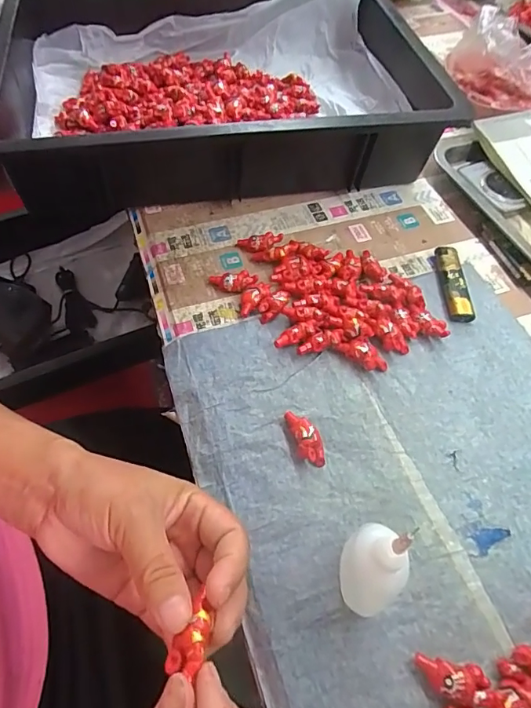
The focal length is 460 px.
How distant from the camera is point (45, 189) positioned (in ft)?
1.41

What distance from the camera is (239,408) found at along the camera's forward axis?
0.36 meters

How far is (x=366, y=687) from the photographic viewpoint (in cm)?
28.1

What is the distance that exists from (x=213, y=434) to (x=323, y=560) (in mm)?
110

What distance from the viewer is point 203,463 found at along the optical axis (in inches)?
13.20

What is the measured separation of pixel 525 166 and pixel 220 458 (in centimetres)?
43.4

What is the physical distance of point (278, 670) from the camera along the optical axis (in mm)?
282

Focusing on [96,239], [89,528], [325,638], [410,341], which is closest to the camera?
[89,528]

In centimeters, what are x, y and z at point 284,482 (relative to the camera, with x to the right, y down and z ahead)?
(1.2, 8.8, 33.3)

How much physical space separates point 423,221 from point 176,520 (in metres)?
0.38

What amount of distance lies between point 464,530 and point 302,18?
608 millimetres

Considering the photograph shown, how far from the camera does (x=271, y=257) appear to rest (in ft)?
1.40

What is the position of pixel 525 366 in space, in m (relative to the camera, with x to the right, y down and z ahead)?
(0.211, 0.008, 0.399)

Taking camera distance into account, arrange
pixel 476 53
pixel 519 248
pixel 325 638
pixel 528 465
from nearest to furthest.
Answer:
pixel 325 638
pixel 528 465
pixel 519 248
pixel 476 53

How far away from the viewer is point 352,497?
0.33m

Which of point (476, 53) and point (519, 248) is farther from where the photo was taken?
point (476, 53)

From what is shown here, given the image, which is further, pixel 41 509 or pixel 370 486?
pixel 370 486

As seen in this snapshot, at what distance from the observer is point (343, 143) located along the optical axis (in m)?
0.42

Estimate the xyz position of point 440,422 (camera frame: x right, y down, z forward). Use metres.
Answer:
(0.131, 0.050, 0.367)

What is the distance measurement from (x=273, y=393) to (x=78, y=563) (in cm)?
17.5

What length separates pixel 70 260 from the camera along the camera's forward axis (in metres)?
0.74

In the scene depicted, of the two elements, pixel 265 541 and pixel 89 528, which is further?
pixel 265 541

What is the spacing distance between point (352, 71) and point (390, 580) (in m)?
0.58
